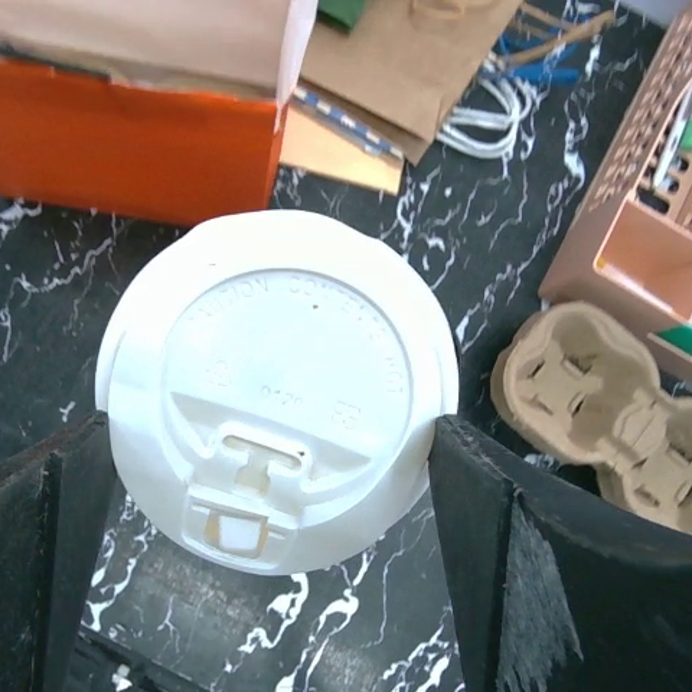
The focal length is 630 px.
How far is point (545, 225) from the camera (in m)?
0.545
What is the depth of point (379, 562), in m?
0.490
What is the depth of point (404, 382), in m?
0.140
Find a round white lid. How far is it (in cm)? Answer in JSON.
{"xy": [277, 368], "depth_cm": 13.9}
